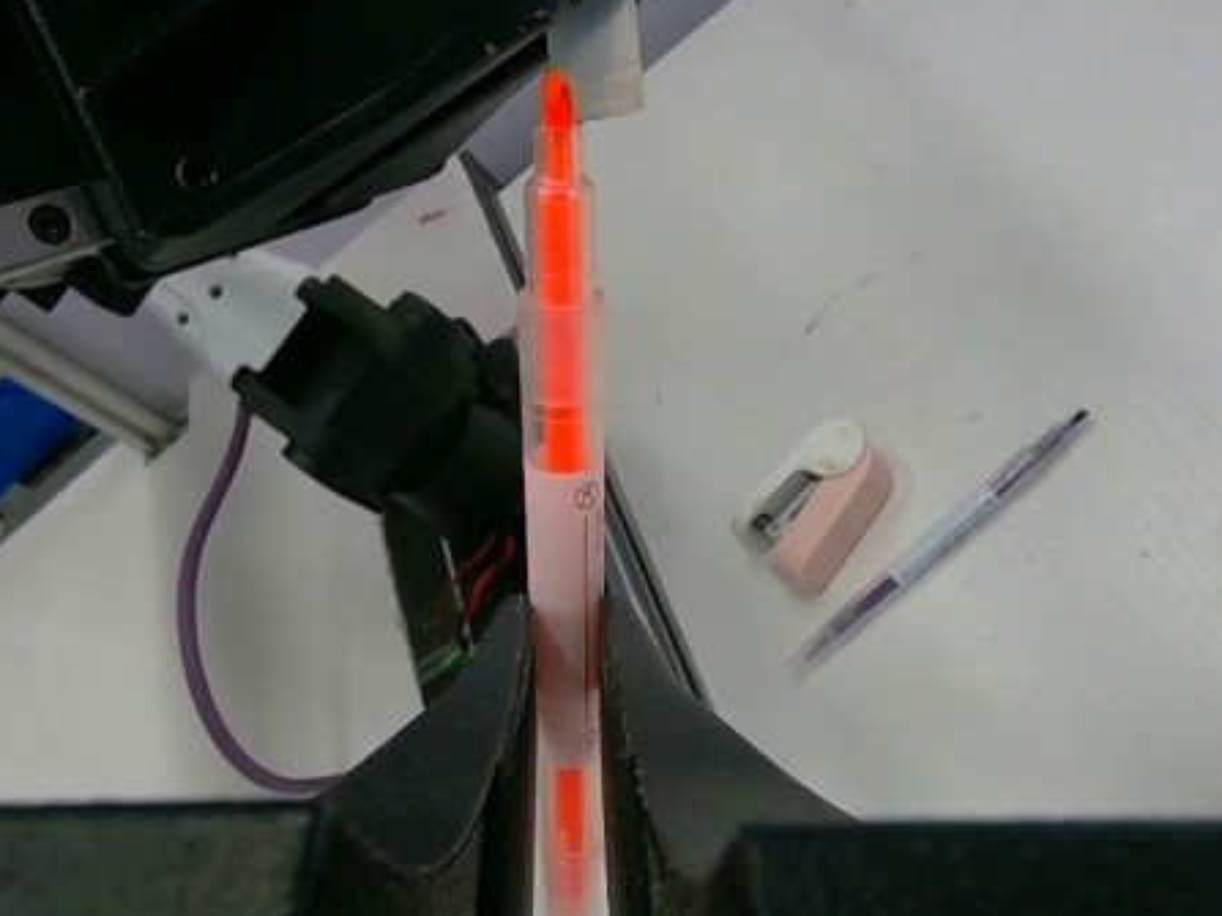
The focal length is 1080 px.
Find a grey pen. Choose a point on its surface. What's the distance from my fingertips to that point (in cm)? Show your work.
Where the fingertips would meet: pixel (572, 595), depth ≈ 14.9 cm
Grey pen: pixel (977, 509), depth ≈ 39.8 cm
Ahead = object depth - fingertip depth = 39.8 - 14.9 = 24.9 cm
Right of the fingertips ≈ 14.8 cm
Down from the fingertips ≈ -0.1 cm
Distance = sqrt(ahead^2 + right^2 + down^2) = sqrt(24.9^2 + 14.8^2 + (-0.1)^2) = 29.0 cm
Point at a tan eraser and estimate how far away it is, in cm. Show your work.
Location: (848, 501)
Opposite edges: (789, 580), (880, 456)
Apparent size = sqrt((880 - 789)^2 + (580 - 456)^2) = 154 px
Real size ≈ 5.9 cm
Distance = focal length * real size / apparent size = 1080 * 5.9 / 154 = 41.4 cm
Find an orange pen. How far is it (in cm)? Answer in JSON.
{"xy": [564, 299], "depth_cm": 12.1}
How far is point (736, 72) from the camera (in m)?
0.615
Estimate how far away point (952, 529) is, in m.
0.401
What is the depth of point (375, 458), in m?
0.451
